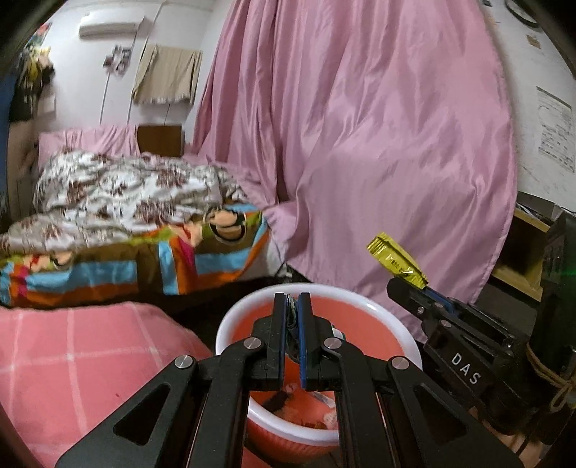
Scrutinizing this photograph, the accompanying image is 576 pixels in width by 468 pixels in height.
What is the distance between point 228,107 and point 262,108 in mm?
433

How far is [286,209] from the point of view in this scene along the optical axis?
714 mm

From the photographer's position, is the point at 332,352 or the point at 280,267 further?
the point at 280,267

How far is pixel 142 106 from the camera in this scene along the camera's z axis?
1.67 meters

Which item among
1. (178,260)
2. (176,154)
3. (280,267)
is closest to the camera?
(178,260)

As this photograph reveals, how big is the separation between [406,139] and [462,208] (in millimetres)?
207

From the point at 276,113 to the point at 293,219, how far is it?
2.514ft

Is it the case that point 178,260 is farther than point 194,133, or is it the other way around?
point 194,133

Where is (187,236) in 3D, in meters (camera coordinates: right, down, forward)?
(-0.295, -0.017, 0.598)

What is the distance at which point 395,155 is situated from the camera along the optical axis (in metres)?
0.42

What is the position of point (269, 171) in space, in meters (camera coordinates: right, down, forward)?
(-0.100, -0.359, 1.080)

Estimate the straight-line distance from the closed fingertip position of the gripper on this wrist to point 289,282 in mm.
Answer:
611

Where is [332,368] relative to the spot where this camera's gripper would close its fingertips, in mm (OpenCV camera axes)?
(16, 10, -62)

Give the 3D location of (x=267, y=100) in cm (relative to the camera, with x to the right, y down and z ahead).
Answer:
(-11.7, -78.2, 103.7)

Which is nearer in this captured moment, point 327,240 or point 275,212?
point 327,240

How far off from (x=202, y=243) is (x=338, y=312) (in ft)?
1.41

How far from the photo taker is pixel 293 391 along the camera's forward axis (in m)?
0.44

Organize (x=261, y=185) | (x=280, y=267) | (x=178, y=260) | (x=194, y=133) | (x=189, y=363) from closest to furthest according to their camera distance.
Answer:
(x=189, y=363), (x=178, y=260), (x=280, y=267), (x=261, y=185), (x=194, y=133)

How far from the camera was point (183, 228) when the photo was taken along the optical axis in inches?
24.33

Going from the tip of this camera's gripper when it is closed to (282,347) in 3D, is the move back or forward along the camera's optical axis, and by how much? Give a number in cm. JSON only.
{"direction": "back", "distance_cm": 5.2}

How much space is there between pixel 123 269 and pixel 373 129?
0.75 meters

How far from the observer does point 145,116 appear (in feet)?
5.77

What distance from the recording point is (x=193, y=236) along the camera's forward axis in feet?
1.98

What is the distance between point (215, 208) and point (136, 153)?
167.5 centimetres

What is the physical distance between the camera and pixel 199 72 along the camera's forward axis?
1.80 meters

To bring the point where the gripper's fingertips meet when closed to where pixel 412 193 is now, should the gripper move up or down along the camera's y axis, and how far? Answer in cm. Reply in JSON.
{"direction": "up", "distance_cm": 13.5}

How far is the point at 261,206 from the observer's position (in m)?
1.04
